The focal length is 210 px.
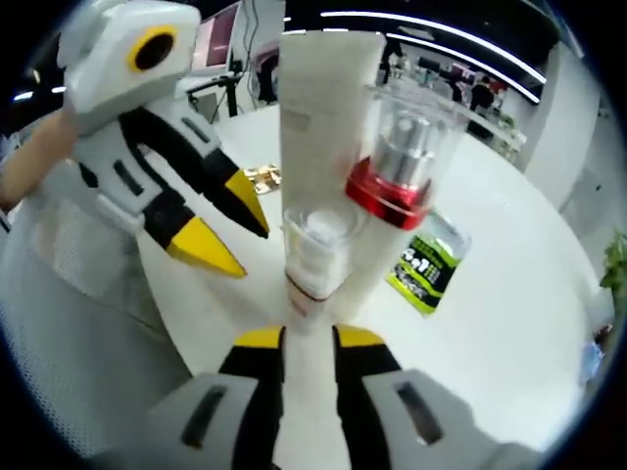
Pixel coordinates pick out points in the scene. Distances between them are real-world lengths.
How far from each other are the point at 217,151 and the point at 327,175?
2.96 inches

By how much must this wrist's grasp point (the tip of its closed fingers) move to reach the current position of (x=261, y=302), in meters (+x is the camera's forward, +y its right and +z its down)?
(0.044, -0.056, 0.005)

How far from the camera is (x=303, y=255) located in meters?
0.081

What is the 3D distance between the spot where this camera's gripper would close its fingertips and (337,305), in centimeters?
2.2

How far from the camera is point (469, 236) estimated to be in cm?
23.8

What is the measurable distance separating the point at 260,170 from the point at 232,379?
29.4cm

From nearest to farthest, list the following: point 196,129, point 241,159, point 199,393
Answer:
point 199,393 < point 196,129 < point 241,159

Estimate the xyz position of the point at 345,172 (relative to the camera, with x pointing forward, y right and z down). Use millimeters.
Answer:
(92, 16, -28)

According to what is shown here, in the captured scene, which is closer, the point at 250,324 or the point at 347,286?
the point at 347,286

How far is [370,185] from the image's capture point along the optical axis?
0.077m

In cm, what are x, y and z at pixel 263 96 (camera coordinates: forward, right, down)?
(278.3, -80.8, -226.9)

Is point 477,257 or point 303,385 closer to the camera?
point 303,385

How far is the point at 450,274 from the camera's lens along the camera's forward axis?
0.193 m

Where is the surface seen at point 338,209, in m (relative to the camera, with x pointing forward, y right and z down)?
(0.082, 0.011, -0.010)

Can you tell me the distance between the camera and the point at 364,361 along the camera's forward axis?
70 mm

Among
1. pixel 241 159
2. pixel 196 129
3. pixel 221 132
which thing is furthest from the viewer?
pixel 221 132

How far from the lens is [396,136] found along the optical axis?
64 mm

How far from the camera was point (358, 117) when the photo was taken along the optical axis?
0.073 m

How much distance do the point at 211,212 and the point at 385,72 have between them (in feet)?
7.595

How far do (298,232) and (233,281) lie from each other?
5.36 inches

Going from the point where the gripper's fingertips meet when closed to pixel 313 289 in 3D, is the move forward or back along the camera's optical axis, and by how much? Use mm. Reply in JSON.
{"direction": "back", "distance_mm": 35}

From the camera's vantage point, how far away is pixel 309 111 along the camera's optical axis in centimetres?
8.3

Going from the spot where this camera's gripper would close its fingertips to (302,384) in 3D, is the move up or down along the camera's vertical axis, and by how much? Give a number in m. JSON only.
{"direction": "down", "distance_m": 0.061}

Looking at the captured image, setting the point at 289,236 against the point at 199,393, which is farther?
the point at 289,236

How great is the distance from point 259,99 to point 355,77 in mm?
3633

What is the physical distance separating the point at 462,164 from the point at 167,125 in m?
0.589

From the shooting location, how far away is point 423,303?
17.3 centimetres
